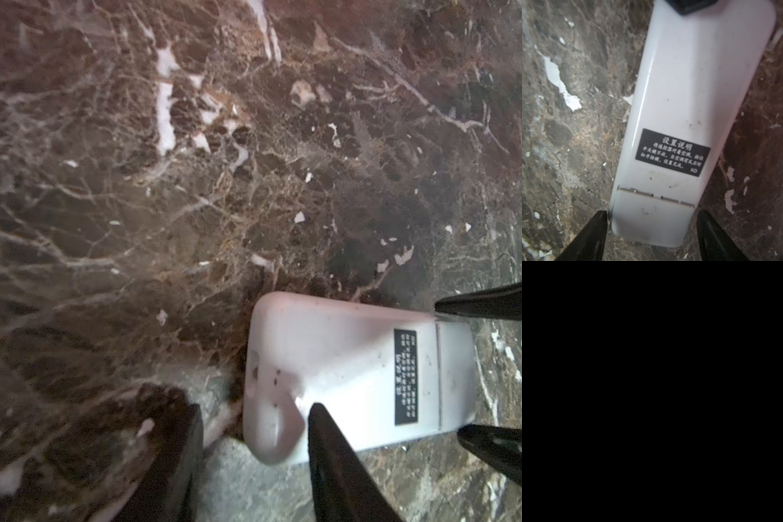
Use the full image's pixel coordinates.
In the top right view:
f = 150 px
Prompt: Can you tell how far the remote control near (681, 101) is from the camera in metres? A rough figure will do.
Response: 0.07

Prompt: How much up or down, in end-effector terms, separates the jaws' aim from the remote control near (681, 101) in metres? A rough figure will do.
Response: 0.07 up

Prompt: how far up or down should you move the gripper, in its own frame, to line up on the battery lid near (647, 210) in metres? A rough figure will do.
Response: 0.01 up

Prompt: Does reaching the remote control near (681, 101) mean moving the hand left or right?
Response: right

